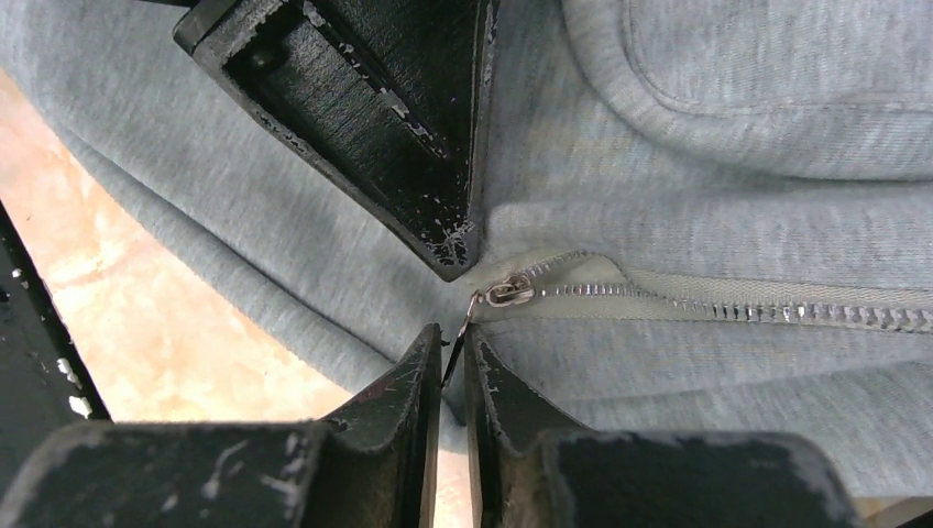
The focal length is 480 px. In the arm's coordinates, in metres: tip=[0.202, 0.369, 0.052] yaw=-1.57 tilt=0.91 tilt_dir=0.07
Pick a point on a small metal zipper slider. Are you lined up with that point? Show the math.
Small metal zipper slider: at (507, 290)
Going straight down, the gripper lands at: (459, 327)
Error right in the picture ≈ 0.016 m
Error up in the picture ≈ 0.013 m
Picture right, in the arm's axes = (cos(yaw), sin(yaw)) = (cos(-1.57), sin(-1.57)) = (0.001, -1.000)
Picture up, in the arm's axes = (-sin(yaw), cos(yaw)) = (1.000, 0.001)
Move = error right × picture right + error up × picture up = 0.016 × (0.001, -1.000) + 0.013 × (1.000, 0.001) = (0.013, -0.016) m
New position = tip + move = (0.202, 0.369) + (0.013, -0.016) = (0.215, 0.353) m
Distance to move = √(0.013² + (-0.016)²) = 0.021 m
Lined up (within 0.02 m)? 0.021 ≥ 0.02, so no
